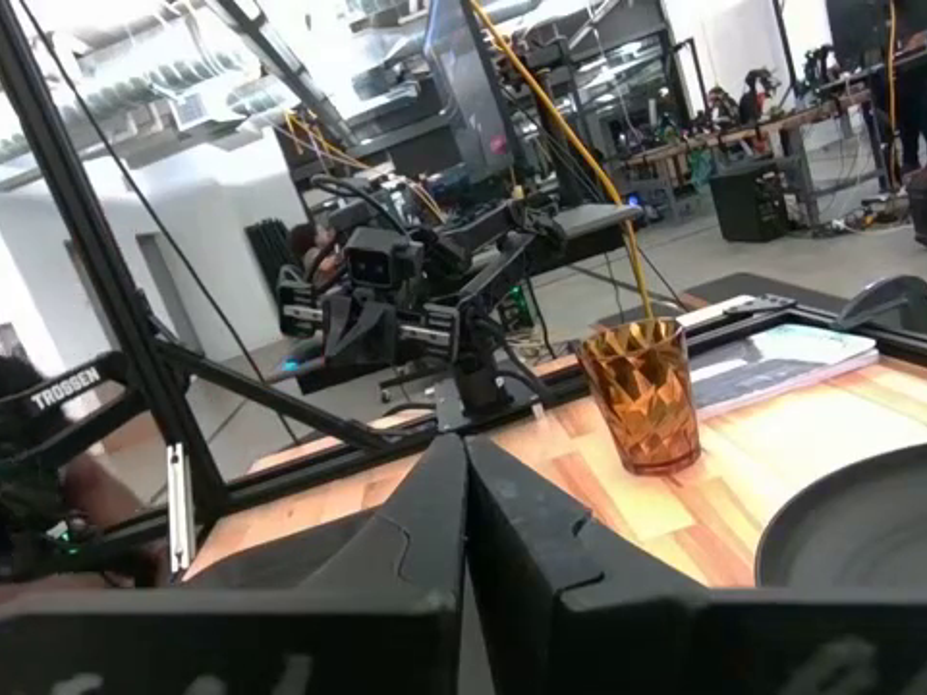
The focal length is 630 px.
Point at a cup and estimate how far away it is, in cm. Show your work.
Pixel: (640, 394)
Edge pixels: (628, 322), (651, 473)
Size in the image = sqrt((651 - 628)^2 + (473 - 322)^2) = 153 px
Real size: about 12.7 cm
Distance = focal length * real size / size in the image = 630 * 12.7 / 153 = 52.3 cm
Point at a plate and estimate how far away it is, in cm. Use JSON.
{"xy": [898, 512], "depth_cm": 35.7}
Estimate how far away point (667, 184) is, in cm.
511.7
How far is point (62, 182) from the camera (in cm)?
68.9
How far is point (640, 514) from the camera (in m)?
0.470
